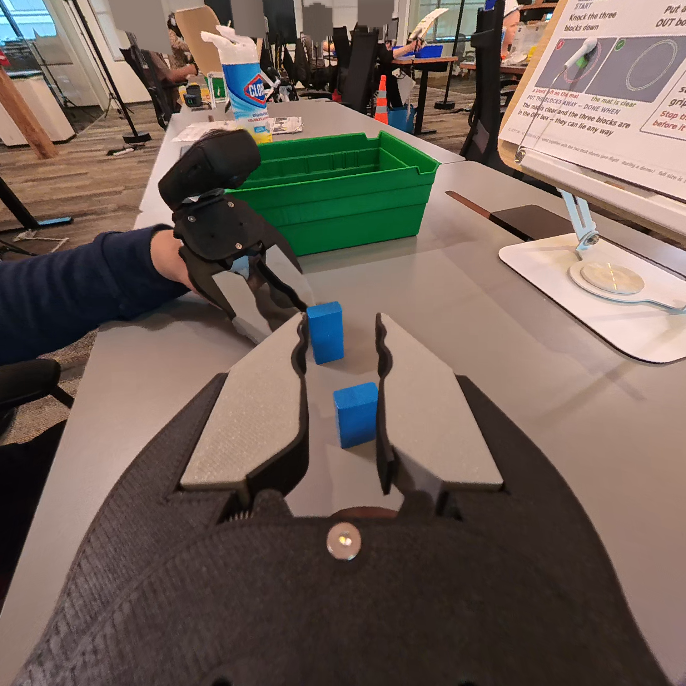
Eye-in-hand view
Prompt: Let me know the depth of the spot at (5, 434).
Response: 1079 millimeters

Prompt: The spot at (662, 630) vs the spot at (51, 2), which is nearer the lens?
Response: The spot at (662, 630)

Prompt: For my depth test, please say which of the spot at (114, 273) and the spot at (39, 5) is the farther object.
Response: The spot at (39, 5)

Prompt: Depth estimate for the spot at (561, 251), please.
Response: 404 millimeters

